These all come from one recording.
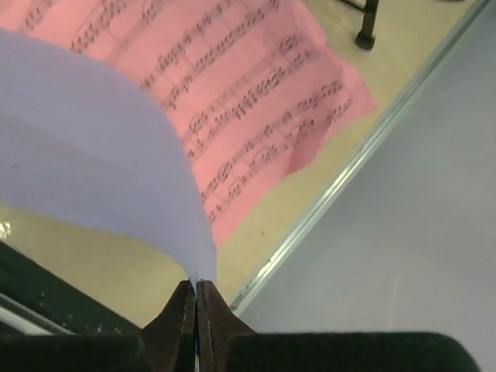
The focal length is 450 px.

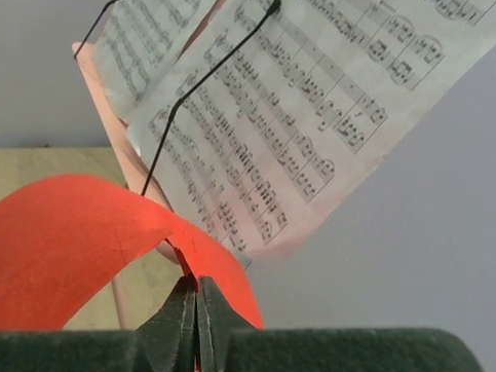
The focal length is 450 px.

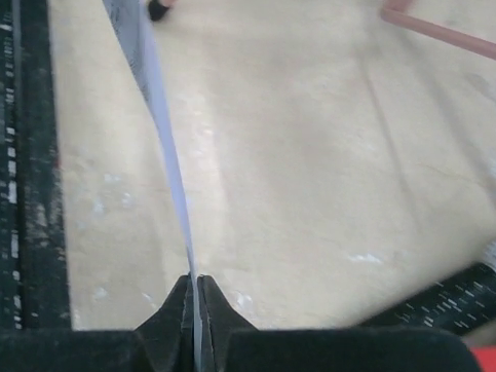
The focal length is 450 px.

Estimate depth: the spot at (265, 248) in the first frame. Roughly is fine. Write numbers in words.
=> forty-four centimetres
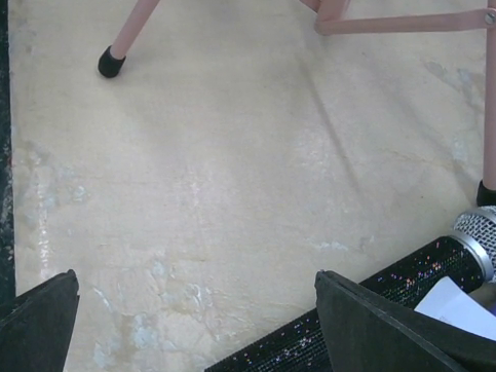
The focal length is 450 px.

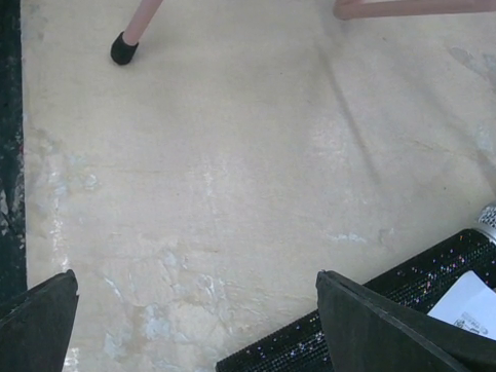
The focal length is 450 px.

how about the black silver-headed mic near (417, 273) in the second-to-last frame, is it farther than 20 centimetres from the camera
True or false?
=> true
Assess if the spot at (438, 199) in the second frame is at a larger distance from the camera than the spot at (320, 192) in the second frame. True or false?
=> true
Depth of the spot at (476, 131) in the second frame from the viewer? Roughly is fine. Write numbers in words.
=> sixty-three centimetres
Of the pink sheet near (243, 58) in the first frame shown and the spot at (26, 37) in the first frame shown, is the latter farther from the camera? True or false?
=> false
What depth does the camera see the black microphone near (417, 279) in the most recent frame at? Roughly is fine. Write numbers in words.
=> twenty-eight centimetres
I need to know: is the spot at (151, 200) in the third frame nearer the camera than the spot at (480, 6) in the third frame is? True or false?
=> true
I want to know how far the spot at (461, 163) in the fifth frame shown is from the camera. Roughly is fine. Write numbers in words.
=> thirty-five centimetres
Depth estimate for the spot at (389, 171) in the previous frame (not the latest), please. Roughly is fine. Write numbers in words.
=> thirty-six centimetres
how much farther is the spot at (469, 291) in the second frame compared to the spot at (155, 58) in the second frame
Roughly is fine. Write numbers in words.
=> twenty-five centimetres
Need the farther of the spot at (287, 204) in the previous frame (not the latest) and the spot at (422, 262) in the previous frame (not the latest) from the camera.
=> the spot at (287, 204) in the previous frame (not the latest)
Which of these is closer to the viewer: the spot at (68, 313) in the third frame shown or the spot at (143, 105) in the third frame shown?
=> the spot at (68, 313) in the third frame shown
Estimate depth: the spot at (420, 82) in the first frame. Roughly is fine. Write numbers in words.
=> forty-nine centimetres
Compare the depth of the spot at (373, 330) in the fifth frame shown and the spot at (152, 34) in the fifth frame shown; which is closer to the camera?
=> the spot at (373, 330) in the fifth frame shown
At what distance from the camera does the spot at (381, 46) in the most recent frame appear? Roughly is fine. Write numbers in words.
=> thirty-nine centimetres
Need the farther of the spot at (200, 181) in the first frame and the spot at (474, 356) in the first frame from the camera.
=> the spot at (200, 181) in the first frame
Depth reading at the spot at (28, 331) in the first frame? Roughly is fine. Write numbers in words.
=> thirty-four centimetres
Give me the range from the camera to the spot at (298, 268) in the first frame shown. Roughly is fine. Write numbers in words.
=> forty-seven centimetres
